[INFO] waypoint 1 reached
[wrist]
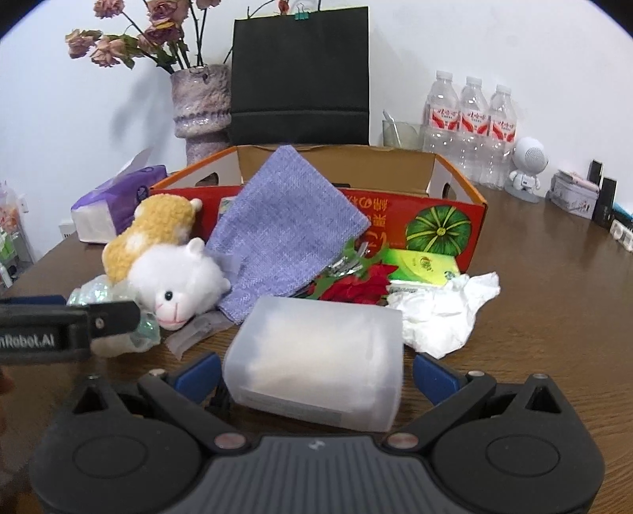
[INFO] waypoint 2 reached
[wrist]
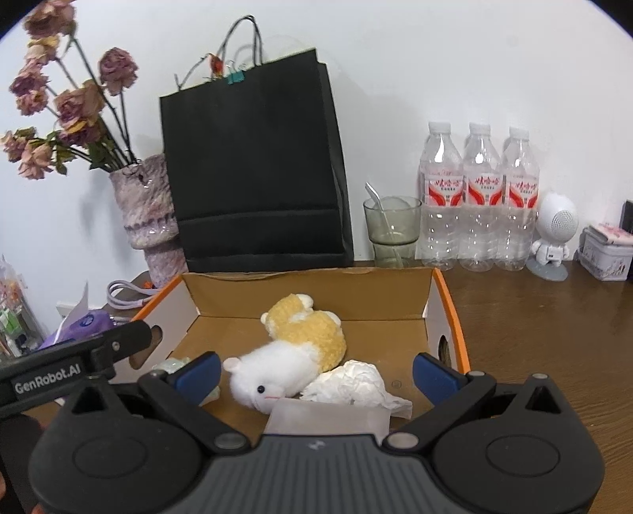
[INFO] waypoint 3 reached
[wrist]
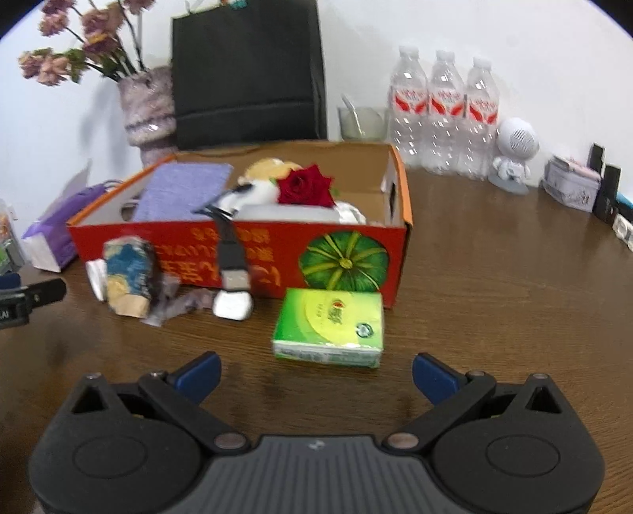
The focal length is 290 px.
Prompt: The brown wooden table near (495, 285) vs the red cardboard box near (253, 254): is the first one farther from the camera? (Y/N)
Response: Y

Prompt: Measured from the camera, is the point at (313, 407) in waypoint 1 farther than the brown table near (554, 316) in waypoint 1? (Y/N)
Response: N

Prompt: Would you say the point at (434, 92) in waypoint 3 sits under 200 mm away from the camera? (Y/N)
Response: N

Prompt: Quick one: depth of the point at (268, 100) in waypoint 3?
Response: about 383 mm

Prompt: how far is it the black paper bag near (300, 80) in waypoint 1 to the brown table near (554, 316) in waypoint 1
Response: about 508 mm

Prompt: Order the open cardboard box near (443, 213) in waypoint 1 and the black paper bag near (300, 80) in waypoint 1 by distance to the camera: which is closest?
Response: the open cardboard box

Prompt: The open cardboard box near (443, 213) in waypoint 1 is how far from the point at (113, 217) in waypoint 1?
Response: about 373 mm

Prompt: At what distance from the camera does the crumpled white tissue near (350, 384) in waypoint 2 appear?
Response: about 238 mm

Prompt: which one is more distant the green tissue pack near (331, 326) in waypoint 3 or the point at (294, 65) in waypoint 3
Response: the point at (294, 65) in waypoint 3

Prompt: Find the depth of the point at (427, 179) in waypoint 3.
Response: about 442 mm

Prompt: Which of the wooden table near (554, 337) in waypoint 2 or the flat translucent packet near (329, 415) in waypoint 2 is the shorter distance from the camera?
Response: the flat translucent packet

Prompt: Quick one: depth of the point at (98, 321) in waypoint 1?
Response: about 118 mm

